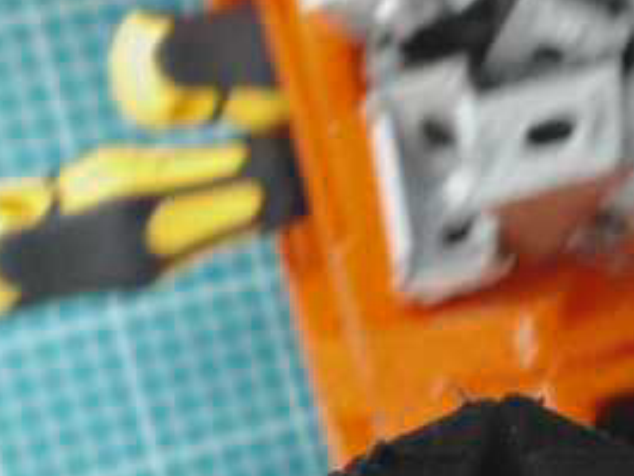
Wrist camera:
Query: Work out how far the surface at (441, 324) is from the camera's viewpoint.
Result: Approximately 266 mm
Query: Between the surface at (517, 84) and the surface at (68, 17), what's the distance?
Result: Approximately 271 mm
Query: Tell me the distance from the viewpoint to the surface at (422, 178).
Result: Approximately 290 mm
